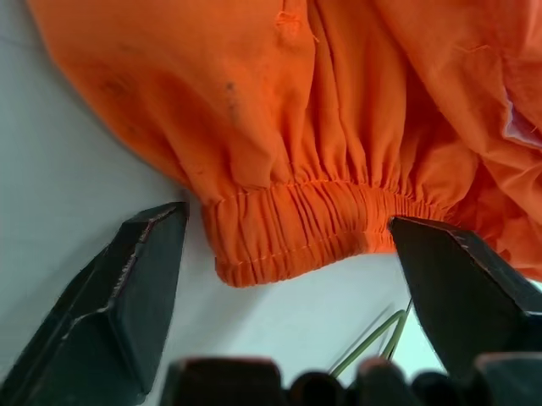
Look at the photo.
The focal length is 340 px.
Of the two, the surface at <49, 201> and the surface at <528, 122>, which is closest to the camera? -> I'd say the surface at <49, 201>.
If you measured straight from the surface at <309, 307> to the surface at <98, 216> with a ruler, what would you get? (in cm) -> Around 10.8cm, point to point.
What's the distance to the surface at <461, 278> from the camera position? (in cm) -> It's roughly 7.2cm from the lens.
